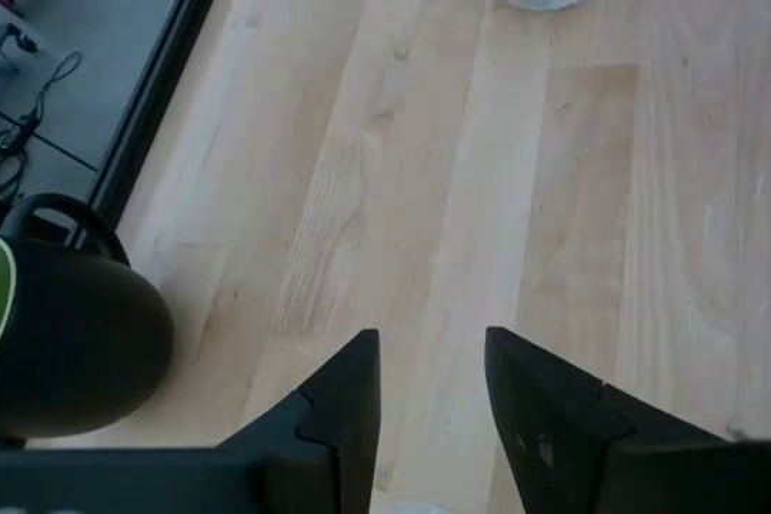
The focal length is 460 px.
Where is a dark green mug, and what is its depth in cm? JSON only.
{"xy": [50, 326], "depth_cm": 20.9}
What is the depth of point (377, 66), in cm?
32.5
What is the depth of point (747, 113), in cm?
23.1
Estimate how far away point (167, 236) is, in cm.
33.2
